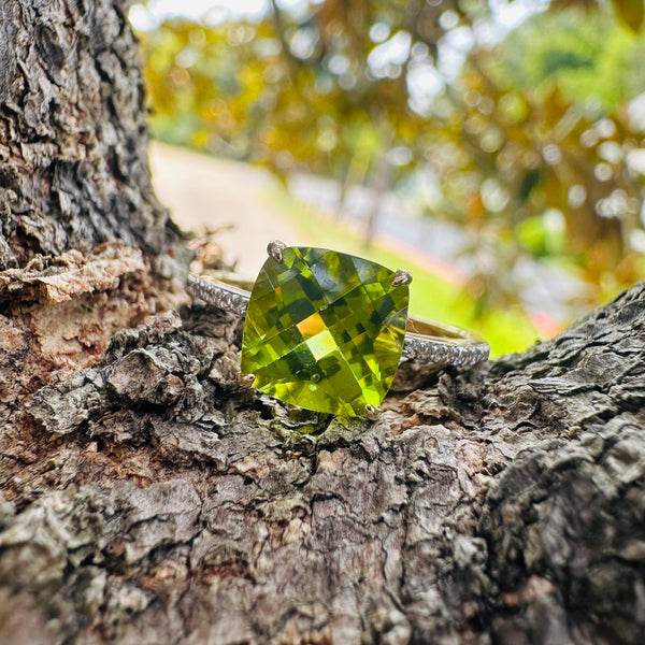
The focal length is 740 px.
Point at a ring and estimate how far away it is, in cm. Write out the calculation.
Position in the image: (331, 328)
Opposite edges: (187, 289), (486, 358)
Size in pixels = sqrt((486 - 187)^2 + (358 - 289)^2) = 307 px
Physical size ≈ 1.9 cm
Depth = focal length * physical size / size in pixels = 740 * 1.9 / 307 = 4.6 cm
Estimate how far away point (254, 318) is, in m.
0.047
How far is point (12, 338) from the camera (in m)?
0.044
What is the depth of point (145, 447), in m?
0.041
